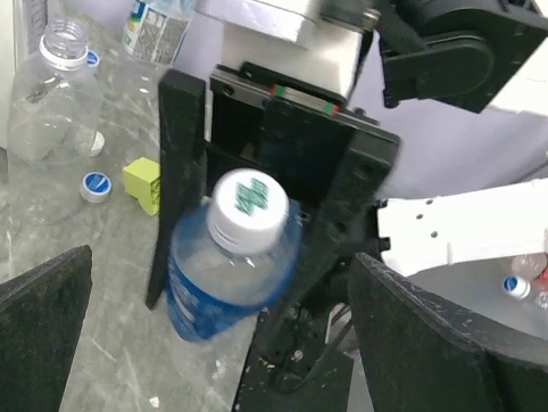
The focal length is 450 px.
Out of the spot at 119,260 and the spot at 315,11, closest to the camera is the spot at 315,11.
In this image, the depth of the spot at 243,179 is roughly 181 millimetres.
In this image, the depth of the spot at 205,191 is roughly 251 millimetres.
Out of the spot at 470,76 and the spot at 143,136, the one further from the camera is the spot at 143,136.
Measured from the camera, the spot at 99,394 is 368 millimetres away.
